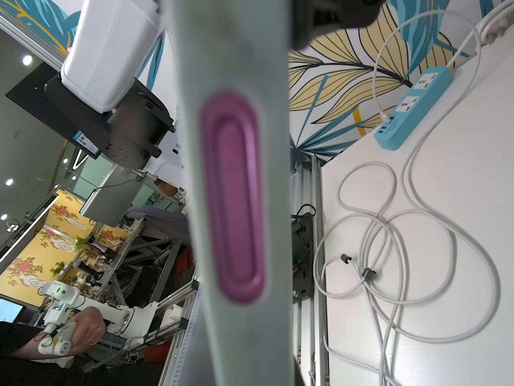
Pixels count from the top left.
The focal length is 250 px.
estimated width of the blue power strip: 5 centimetres
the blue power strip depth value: 47 centimetres
